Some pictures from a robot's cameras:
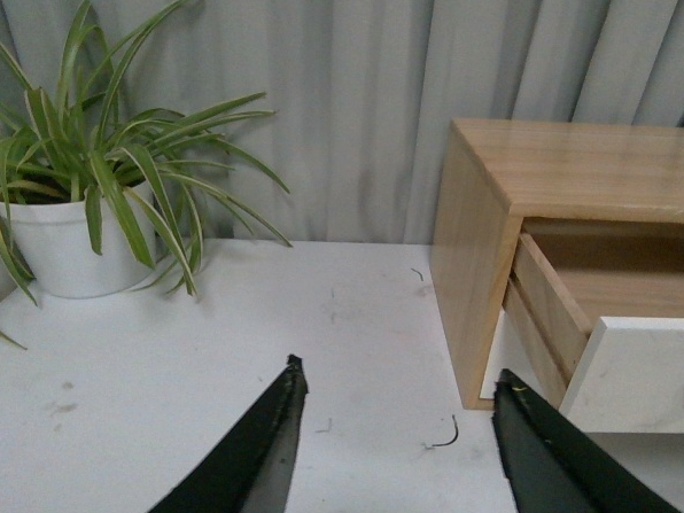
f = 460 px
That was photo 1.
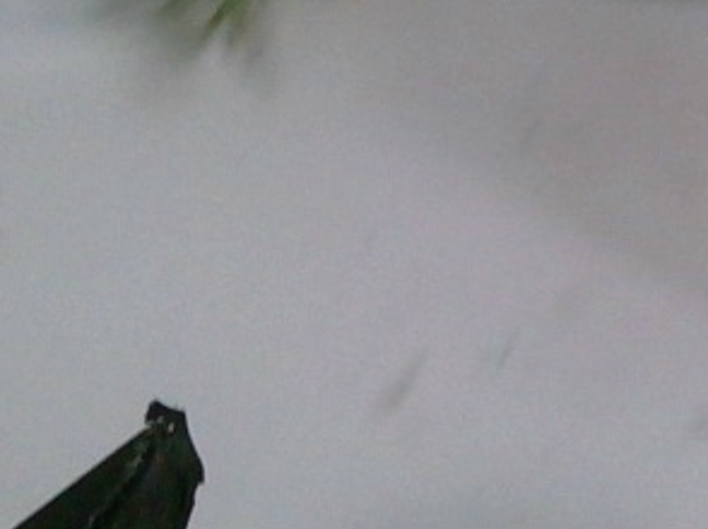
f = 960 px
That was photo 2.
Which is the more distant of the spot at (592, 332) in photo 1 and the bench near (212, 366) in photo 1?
I think the bench near (212, 366) in photo 1.
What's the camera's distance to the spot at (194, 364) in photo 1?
47.5 centimetres or so.
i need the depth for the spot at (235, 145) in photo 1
I'd say 63.3 centimetres.
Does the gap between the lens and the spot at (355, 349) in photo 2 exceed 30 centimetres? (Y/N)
Y
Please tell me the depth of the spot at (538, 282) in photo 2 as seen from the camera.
It's 43.9 centimetres away.
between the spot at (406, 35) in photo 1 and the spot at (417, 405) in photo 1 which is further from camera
The spot at (406, 35) in photo 1.
